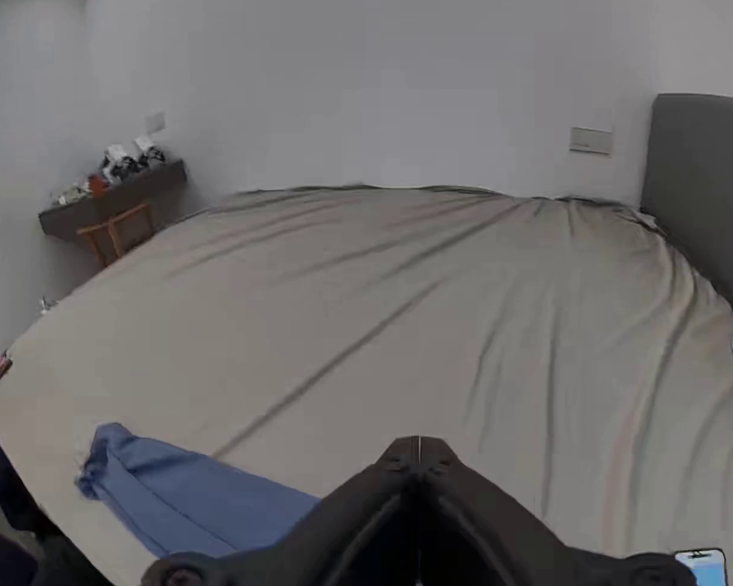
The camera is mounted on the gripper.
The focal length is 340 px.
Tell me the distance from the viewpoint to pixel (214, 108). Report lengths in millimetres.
About 1480 mm.
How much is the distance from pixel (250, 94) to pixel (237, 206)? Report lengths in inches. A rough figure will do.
About 21 in.
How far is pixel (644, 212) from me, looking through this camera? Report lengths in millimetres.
About 1002 mm.
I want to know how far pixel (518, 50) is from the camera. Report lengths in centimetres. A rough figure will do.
About 97 cm.
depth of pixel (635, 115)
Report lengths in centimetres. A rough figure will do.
About 92 cm.
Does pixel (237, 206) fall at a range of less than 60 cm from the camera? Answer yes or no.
No.
